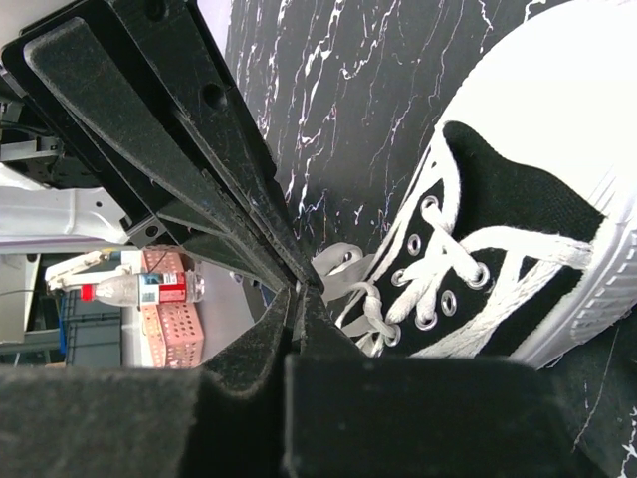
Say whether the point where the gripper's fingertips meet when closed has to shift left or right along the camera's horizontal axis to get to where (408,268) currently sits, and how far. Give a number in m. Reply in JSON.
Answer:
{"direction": "right", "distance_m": 0.042}

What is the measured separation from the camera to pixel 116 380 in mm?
32

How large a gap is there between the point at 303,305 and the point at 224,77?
96mm

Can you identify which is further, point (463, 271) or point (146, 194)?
point (146, 194)

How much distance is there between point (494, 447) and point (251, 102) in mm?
563

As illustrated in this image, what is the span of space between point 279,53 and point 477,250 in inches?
15.19

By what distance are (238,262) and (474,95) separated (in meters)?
0.11

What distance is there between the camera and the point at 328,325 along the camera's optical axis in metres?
0.10

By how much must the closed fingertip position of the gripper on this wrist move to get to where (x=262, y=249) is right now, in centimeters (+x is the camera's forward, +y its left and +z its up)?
(0.3, 1.3, 1.5)

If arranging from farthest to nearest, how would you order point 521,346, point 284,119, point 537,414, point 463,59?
1. point 284,119
2. point 463,59
3. point 521,346
4. point 537,414

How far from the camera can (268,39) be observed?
487mm

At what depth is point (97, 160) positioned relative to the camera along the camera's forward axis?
17.2cm

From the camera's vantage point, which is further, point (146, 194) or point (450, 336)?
point (146, 194)

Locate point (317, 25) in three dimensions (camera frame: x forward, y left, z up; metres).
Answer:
(0.365, 0.001, 0.180)

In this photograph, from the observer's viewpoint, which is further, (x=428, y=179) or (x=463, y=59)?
(x=463, y=59)

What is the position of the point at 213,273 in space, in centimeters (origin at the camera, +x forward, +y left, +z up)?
(80.2, 19.5, -6.4)

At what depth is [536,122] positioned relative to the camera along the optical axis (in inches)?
4.91

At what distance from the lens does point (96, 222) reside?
46.6 centimetres

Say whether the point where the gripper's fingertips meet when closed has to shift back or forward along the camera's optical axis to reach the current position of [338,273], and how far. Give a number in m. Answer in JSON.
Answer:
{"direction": "forward", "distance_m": 0.044}

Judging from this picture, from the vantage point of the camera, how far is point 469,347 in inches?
5.34

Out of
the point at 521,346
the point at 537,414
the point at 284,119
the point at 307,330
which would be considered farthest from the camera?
the point at 284,119

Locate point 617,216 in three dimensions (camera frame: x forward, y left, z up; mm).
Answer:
(109, -77, 6)

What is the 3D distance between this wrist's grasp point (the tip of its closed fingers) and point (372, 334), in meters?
0.04

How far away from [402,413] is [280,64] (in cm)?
46.4

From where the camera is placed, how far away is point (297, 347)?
0.09 m

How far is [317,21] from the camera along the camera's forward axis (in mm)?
365

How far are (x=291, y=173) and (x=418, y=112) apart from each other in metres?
0.20
